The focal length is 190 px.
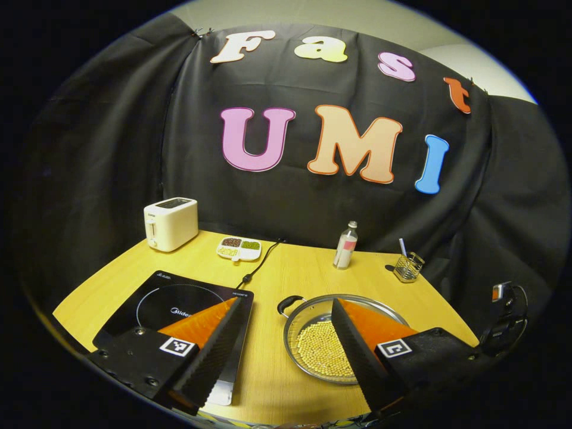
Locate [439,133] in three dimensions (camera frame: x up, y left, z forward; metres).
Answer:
(0.366, -0.593, 0.493)

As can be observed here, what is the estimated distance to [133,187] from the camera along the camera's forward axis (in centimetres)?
56.8

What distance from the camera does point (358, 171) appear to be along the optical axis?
2.052ft

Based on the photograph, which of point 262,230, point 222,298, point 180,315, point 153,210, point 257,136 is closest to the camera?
point 180,315

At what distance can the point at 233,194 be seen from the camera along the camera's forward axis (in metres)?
0.75

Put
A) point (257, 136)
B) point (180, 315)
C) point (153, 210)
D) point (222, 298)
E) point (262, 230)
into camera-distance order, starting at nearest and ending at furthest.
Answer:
point (180, 315)
point (222, 298)
point (153, 210)
point (257, 136)
point (262, 230)

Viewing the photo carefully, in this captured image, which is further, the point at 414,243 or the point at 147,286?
the point at 414,243

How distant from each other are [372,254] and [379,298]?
0.30 meters

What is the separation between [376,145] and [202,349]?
0.71 meters

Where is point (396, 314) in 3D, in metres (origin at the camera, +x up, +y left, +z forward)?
(-0.261, -0.255, 0.329)

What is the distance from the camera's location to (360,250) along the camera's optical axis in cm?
75.7

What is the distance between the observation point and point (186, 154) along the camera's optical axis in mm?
707

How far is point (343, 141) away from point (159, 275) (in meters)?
0.70

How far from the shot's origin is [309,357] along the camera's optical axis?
0.24m

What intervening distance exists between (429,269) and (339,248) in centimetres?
55.9

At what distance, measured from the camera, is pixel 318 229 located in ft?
2.42

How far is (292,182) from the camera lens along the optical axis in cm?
68.5

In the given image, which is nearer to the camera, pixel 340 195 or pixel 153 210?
pixel 153 210

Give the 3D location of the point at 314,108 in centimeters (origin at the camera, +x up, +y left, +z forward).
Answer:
(41.6, -9.5, 55.7)

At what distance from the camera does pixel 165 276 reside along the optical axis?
35.7 cm

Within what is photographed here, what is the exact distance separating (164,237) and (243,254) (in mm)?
274

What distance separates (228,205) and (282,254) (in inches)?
12.73

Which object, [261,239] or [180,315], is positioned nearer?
[180,315]
